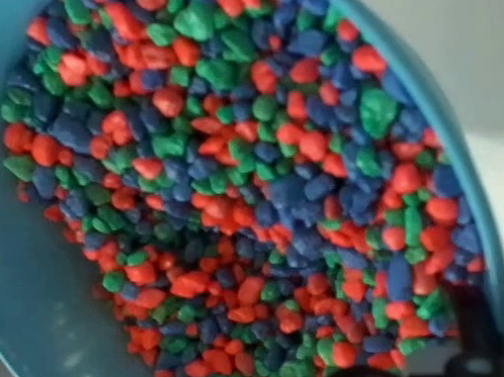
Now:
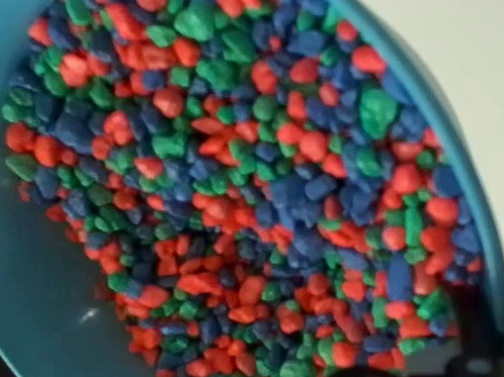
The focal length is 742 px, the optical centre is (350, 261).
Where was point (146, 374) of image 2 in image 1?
moved
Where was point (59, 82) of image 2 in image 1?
moved
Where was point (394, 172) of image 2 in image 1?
moved
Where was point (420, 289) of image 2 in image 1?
moved
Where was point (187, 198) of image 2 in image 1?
moved
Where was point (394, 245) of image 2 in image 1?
moved
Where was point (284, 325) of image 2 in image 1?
moved
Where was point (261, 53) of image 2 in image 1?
moved
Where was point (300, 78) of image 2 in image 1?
moved
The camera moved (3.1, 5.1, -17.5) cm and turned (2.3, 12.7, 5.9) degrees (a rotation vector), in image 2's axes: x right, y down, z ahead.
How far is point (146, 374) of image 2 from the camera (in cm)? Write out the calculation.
Match in image 1: it moved, so can't triangulate
Estimated depth ≈ 23.8 cm
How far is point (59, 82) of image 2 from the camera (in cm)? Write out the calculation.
Match in image 1: it moved, so can't triangulate
Estimated depth ≈ 20.4 cm
